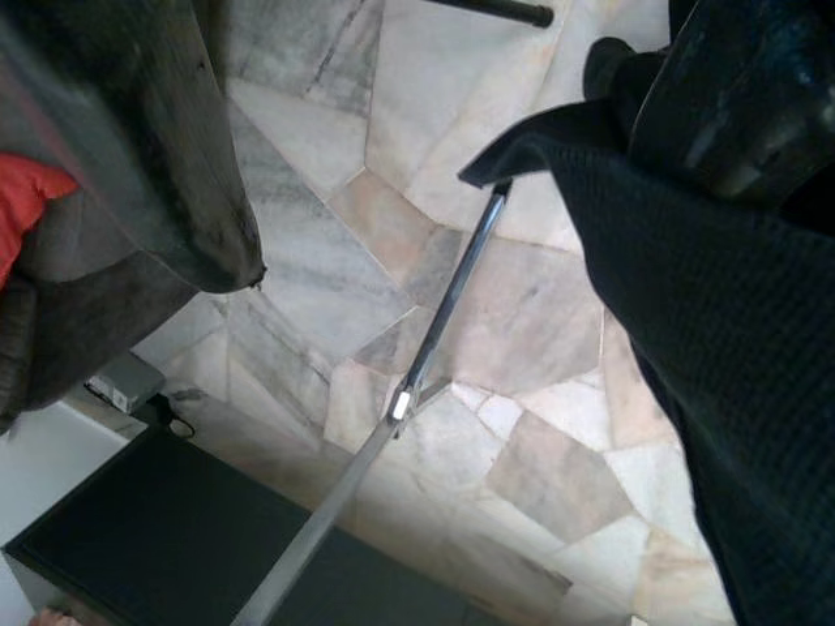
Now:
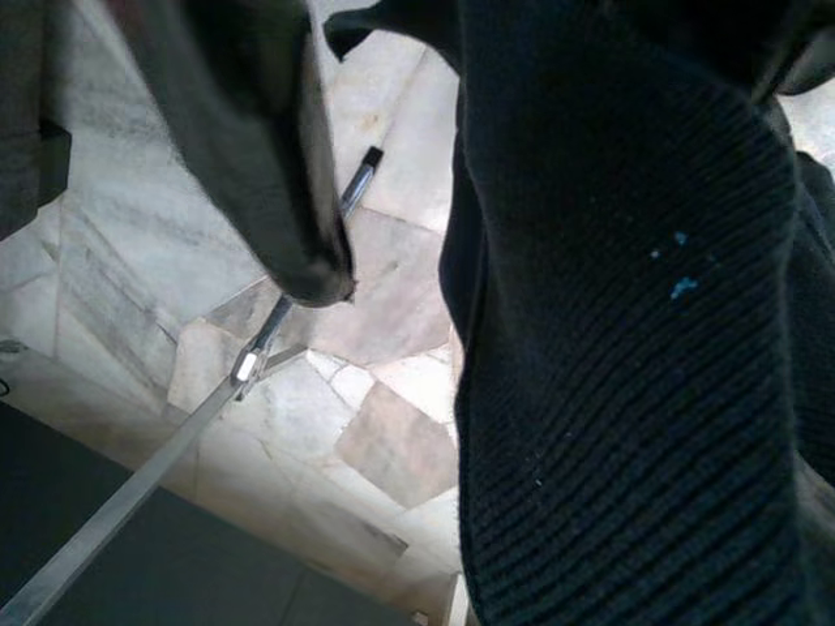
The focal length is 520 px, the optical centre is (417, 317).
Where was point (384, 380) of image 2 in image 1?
[532, 409]
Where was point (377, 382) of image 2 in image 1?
[525, 411]
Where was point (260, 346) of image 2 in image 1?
[411, 384]
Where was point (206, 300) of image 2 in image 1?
[353, 341]
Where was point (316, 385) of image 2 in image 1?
[463, 417]
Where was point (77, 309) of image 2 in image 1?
[244, 359]
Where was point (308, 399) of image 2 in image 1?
[456, 432]
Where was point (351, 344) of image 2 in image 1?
[496, 374]
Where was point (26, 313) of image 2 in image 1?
[204, 365]
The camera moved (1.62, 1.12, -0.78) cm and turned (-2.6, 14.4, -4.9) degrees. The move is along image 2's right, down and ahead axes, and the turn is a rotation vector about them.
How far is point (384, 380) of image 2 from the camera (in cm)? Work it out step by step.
Same point in image 1: (532, 409)
Lens distortion: small
Without the rotation = (532, 409) rotated by (2.6, -14.4, 4.9) degrees = (392, 387)
Parallax in x = 392 − 384 = 8 px, too small to triangulate
Estimated depth ≈ 95.2 cm
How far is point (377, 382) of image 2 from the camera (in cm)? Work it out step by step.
Same point in image 1: (525, 411)
Lens distortion: small
Without the rotation = (525, 411) rotated by (2.6, -14.4, 4.9) degrees = (385, 388)
Parallax in x = 385 − 377 = 8 px, too small to triangulate
Estimated depth ≈ 95.8 cm
